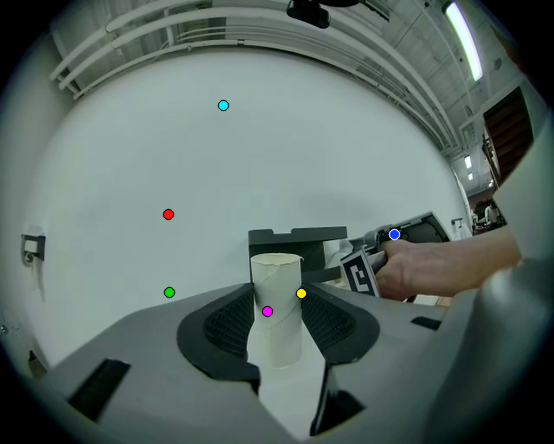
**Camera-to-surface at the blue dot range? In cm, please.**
15

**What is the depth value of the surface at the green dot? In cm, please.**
20

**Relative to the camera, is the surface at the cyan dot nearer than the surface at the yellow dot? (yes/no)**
No.

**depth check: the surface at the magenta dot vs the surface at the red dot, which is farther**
surface at the red dot

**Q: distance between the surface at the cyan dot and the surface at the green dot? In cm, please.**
54

